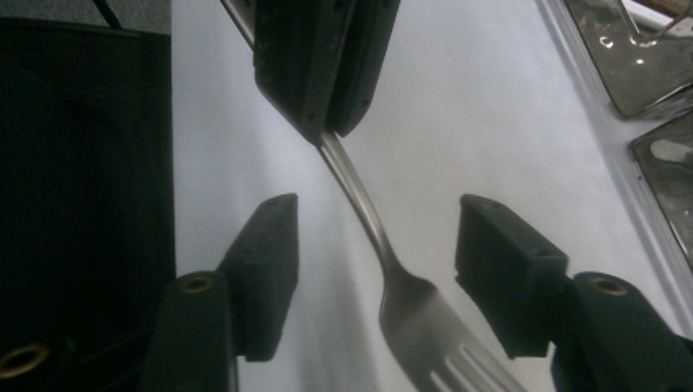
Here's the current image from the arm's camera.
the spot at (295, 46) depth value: 7.9 cm
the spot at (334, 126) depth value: 10.6 cm
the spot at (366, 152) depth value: 17.5 cm
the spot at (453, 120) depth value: 19.6 cm
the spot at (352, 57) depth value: 9.1 cm
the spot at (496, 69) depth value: 22.0 cm
